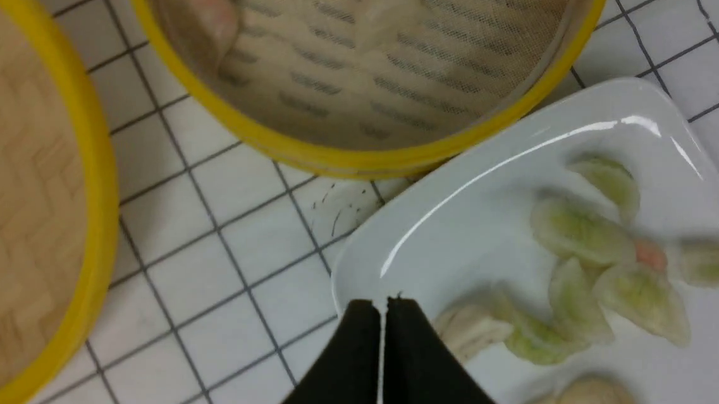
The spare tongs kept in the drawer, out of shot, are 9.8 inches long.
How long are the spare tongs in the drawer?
9.8 inches
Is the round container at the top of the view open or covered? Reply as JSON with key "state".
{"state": "open"}
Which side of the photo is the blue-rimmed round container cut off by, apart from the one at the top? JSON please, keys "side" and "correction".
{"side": "left", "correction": "the rim is yellow, not blue"}
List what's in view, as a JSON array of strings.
["white plate", "pale green dumpling-like pieces", "whitish dumpling-like pieces", "small orange-pink piece", "round yellow-rimmed container with a cloth-like lining", "round yellow-rimmed container with a tan woven base", "white surface with dark grid lines", "dark gripper"]
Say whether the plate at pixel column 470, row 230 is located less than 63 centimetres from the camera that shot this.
Yes
